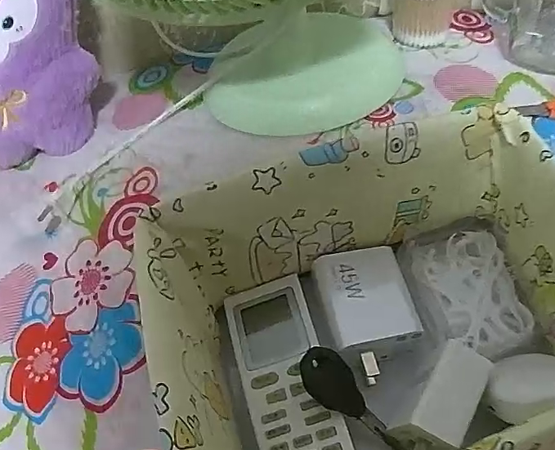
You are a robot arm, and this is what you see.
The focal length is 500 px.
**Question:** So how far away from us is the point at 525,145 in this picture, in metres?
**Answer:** approximately 0.22 m

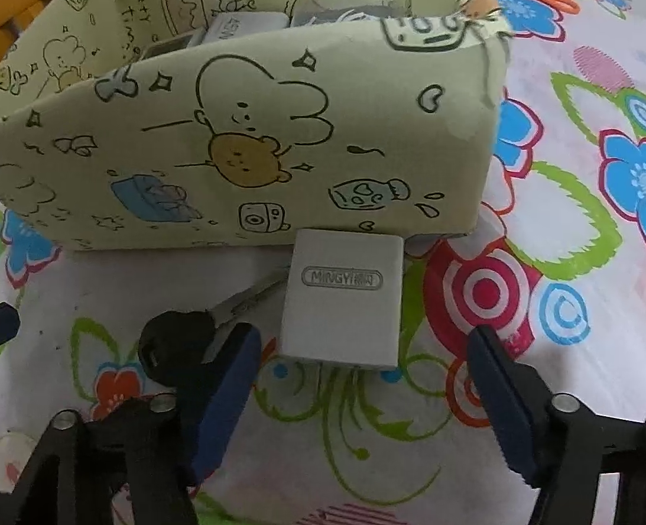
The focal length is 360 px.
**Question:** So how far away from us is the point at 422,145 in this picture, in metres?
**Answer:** approximately 0.08 m

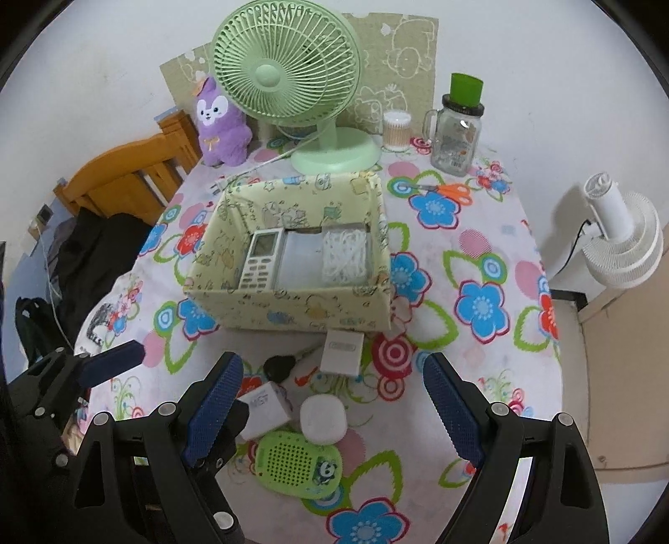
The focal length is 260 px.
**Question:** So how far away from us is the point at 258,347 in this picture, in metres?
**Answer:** approximately 0.29 m

